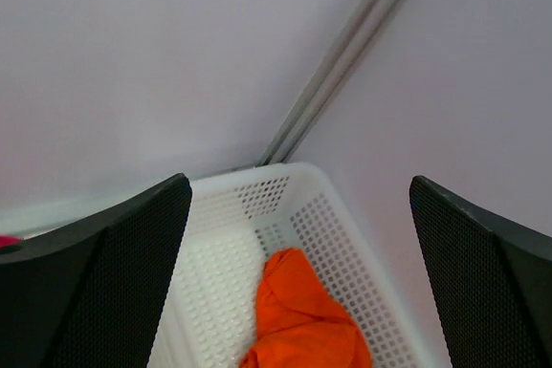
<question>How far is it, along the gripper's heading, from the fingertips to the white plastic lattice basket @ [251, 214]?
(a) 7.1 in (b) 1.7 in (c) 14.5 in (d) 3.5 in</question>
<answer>(a) 7.1 in</answer>
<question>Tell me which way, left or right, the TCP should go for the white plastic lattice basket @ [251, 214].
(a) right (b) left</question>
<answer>(b) left</answer>
